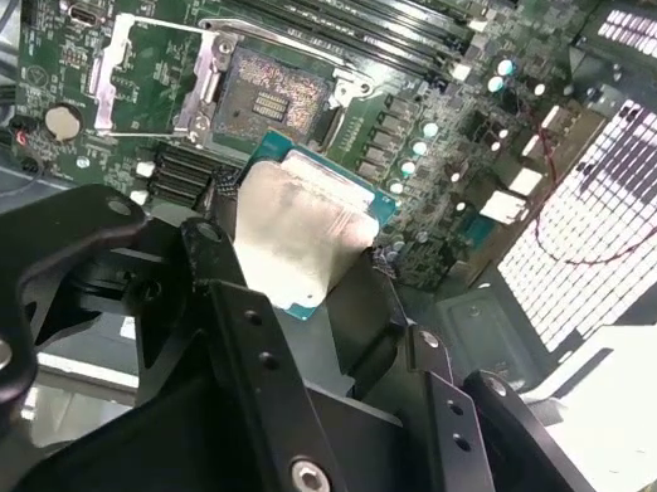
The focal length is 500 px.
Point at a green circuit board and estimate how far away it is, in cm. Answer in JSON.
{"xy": [408, 30], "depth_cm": 26.4}
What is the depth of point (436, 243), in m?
0.34
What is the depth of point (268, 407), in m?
0.07
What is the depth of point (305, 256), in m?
0.15
